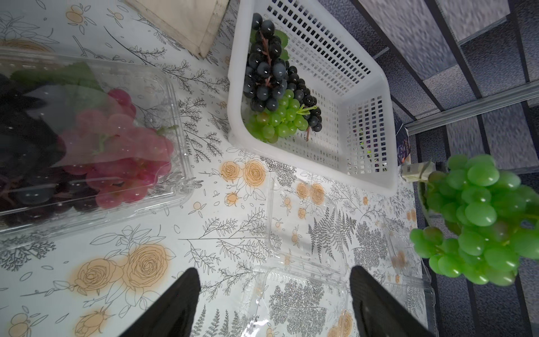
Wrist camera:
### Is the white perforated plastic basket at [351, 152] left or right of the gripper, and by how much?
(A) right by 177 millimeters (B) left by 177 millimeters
A

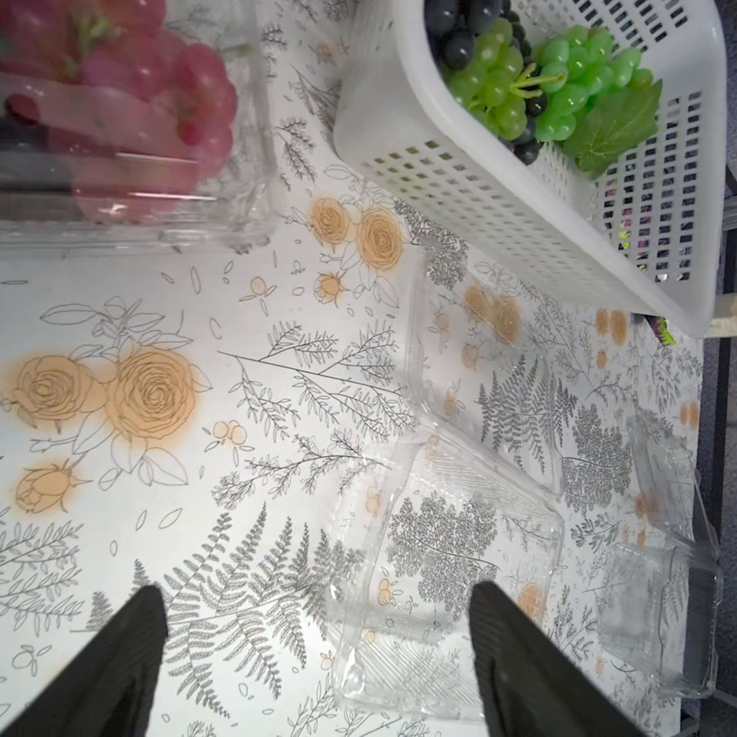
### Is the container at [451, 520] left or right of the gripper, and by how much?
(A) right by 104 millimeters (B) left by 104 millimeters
A

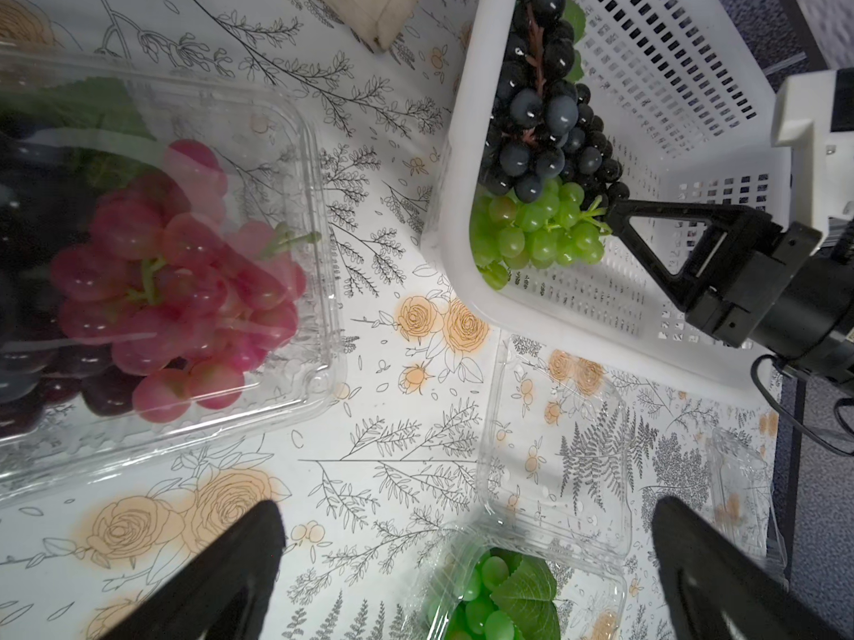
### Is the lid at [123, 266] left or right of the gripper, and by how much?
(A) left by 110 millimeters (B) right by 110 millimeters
A

